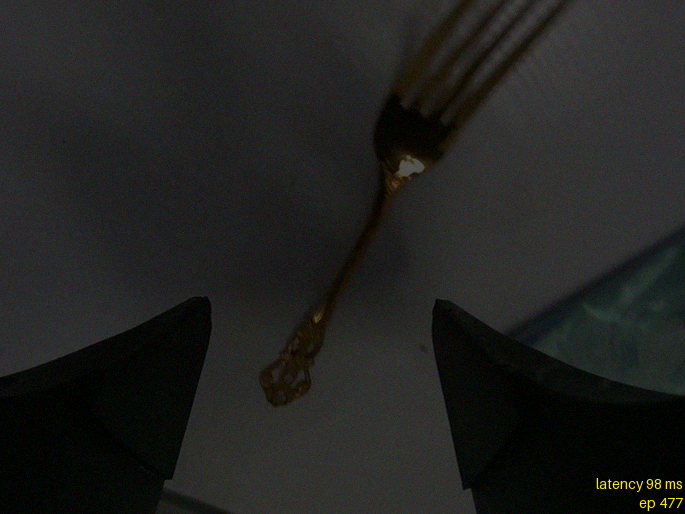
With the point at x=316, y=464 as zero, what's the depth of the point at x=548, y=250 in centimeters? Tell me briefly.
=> Just about -9.8 centimeters.
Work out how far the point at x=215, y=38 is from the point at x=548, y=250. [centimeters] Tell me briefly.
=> Estimated: 13.7 centimeters.
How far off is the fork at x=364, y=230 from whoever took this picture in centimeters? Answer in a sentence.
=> That's 15.6 centimeters.
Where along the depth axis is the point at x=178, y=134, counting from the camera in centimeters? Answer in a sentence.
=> It's 13.4 centimeters away.
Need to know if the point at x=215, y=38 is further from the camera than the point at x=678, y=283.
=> No.
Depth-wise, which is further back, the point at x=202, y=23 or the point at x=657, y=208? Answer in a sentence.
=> The point at x=657, y=208 sits farther back.
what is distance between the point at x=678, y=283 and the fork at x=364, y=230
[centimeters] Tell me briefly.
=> Roughly 12.9 centimeters.
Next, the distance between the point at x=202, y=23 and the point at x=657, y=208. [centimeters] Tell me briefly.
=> Around 16.3 centimeters.
